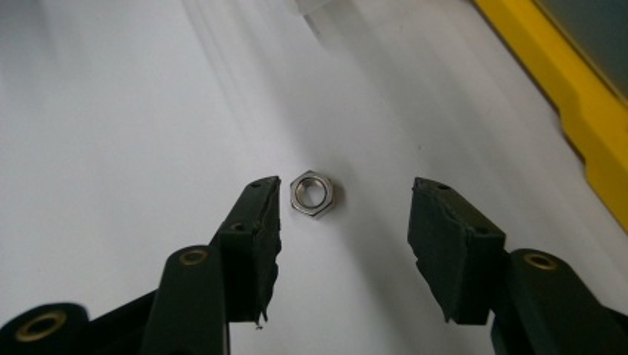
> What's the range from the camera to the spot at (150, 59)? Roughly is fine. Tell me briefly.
The depth is 8 in.
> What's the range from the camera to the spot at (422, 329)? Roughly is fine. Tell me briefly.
The depth is 6 in.
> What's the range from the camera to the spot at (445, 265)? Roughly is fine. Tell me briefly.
The depth is 3 in.
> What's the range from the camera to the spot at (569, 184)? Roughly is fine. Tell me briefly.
The depth is 6 in.
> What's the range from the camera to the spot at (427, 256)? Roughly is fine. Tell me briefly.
The depth is 4 in.
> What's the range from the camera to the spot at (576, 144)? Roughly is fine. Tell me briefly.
The depth is 6 in.
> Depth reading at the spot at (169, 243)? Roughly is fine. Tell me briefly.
Maybe 7 in.
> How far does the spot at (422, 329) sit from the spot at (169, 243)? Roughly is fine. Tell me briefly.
Best guess: 5 in.
